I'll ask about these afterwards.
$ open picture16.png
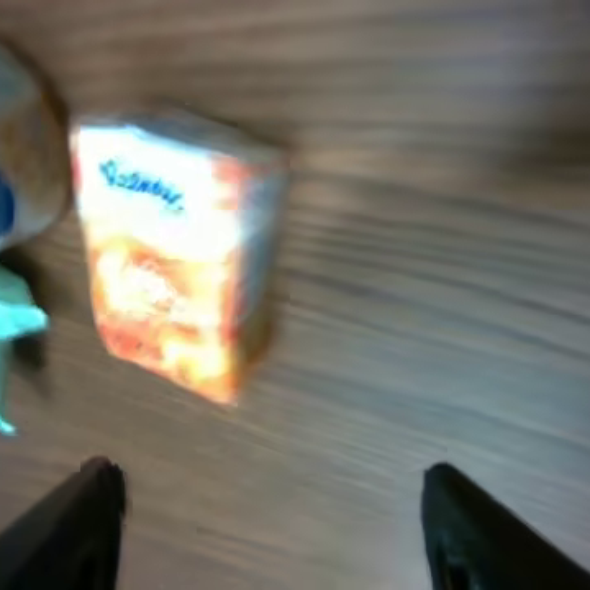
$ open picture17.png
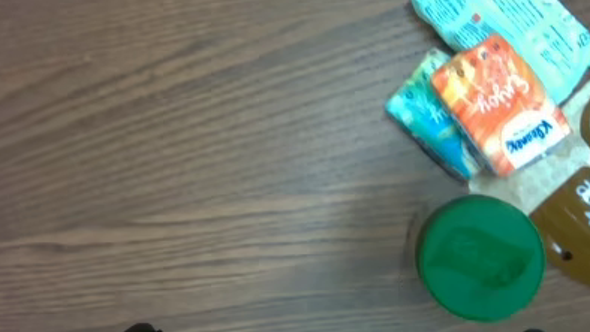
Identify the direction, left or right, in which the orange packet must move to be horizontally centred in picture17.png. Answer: Left
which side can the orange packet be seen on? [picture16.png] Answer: Left
